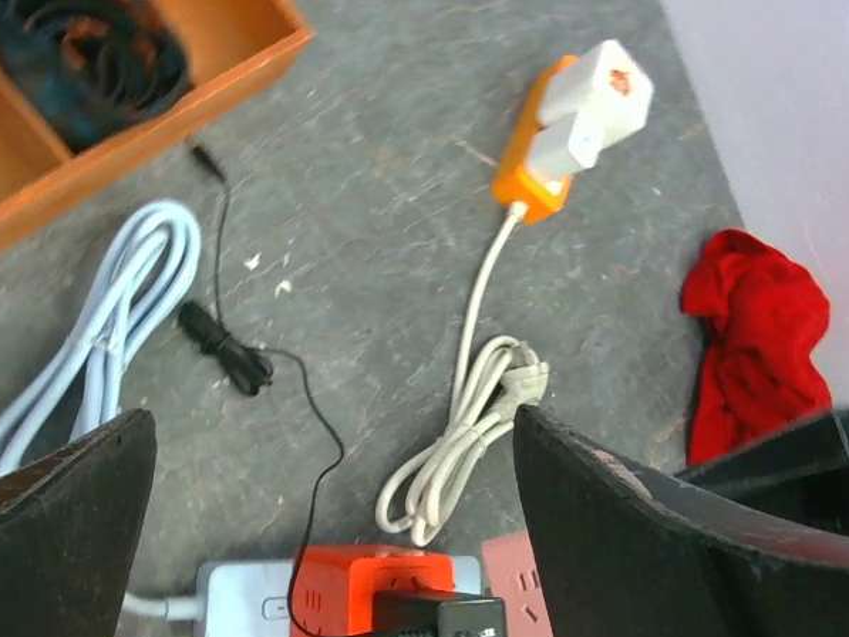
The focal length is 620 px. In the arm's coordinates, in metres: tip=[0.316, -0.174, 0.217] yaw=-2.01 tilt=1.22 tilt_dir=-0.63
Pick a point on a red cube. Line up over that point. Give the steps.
Red cube: pixel (353, 603)
Spot straight below the gripper: (154, 474)
Error right in the picture ~ 0.074 m
Error up in the picture ~ -0.058 m
Picture right, in the arm's axes = (cos(yaw), sin(yaw)) = (cos(-2.01), sin(-2.01)) = (-0.425, -0.905)
Picture up, in the arm's axes = (-sin(yaw), cos(yaw)) = (0.905, -0.425)
Move = error right * picture right + error up * picture up = 0.074 * (-0.425, -0.905) + (-0.058) * (0.905, -0.425) = (-0.084, -0.042) m
Goal = tip + move = (0.316, -0.174) + (-0.084, -0.042) = (0.232, -0.216) m
Distance to move = sqrt((-0.084)**2 + (-0.042)**2) = 0.094 m
Lined up before moving (within 0.02 m)? 0.094 >= 0.02, so no
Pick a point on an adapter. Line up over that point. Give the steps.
Adapter: pixel (437, 630)
Spot straight below the gripper: (154, 474)
Error right in the picture ~ 0.084 m
Error up in the picture ~ -0.064 m
Picture right, in the arm's axes = (cos(yaw), sin(yaw)) = (cos(-2.01), sin(-2.01)) = (-0.425, -0.905)
Picture up, in the arm's axes = (-sin(yaw), cos(yaw)) = (0.905, -0.425)
Move = error right * picture right + error up * picture up = 0.084 * (-0.425, -0.905) + (-0.064) * (0.905, -0.425) = (-0.094, -0.049) m
Goal = tip + move = (0.316, -0.174) + (-0.094, -0.049) = (0.222, -0.223) m
Distance to move = sqrt((-0.094)**2 + (-0.049)**2) = 0.106 m
Lined up before moving (within 0.02 m)? 0.106 >= 0.02, so no
